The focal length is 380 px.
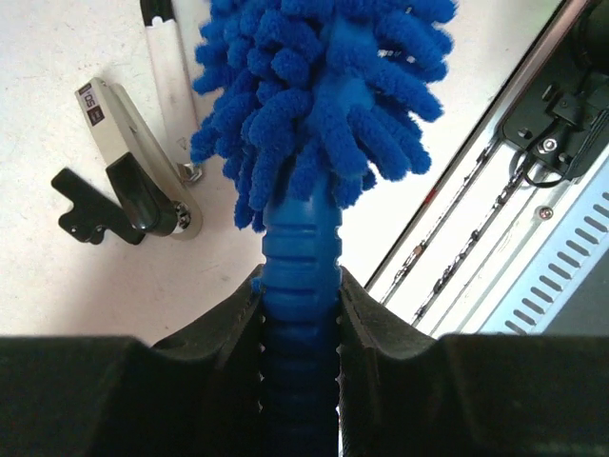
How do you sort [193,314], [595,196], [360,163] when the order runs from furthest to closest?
[193,314]
[595,196]
[360,163]

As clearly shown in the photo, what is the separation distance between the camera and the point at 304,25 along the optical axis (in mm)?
106

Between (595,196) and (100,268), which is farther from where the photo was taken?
(100,268)

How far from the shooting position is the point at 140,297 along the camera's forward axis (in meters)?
0.343

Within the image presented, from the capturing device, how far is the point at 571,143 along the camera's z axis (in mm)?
273

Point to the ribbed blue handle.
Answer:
(300,276)

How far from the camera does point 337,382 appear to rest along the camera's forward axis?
0.384 feet

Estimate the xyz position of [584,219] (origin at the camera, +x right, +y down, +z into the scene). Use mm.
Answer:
(214, -7, 282)

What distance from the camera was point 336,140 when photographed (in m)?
0.102

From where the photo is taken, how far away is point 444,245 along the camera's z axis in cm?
30.1

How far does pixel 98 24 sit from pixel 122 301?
255mm

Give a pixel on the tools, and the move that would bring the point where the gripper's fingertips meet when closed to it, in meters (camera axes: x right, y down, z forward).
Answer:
(133, 181), offset (-0.126, -0.053, 0.129)

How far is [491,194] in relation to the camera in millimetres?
294

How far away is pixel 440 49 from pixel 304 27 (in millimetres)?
43

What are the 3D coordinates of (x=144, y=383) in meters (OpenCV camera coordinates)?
(-0.016, 0.015, 0.037)

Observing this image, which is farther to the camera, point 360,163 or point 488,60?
point 488,60

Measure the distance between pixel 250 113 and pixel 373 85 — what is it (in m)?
0.038

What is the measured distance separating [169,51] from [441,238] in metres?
0.274

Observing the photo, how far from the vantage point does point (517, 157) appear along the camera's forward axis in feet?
0.953
